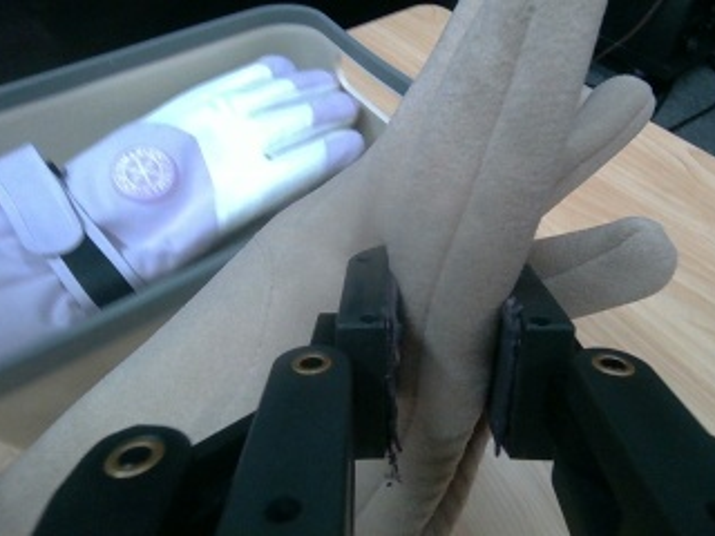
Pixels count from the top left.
Q: Let me check the distance from pixel [284, 291] to pixel [121, 117].
[a] 26 cm [b] 12 cm
A: a
Q: Let me check the distance from pixel [387, 514] to pixel [79, 206].
[a] 15 cm [b] 21 cm
A: b
Q: Let me check the distance from pixel [258, 365] to pixel [468, 36].
[a] 13 cm [b] 23 cm [c] 40 cm [d] 8 cm
A: d
Q: Which one is deeper in the image, pixel [387, 514] or pixel [79, 206]?
[a] pixel [387, 514] [b] pixel [79, 206]
A: b
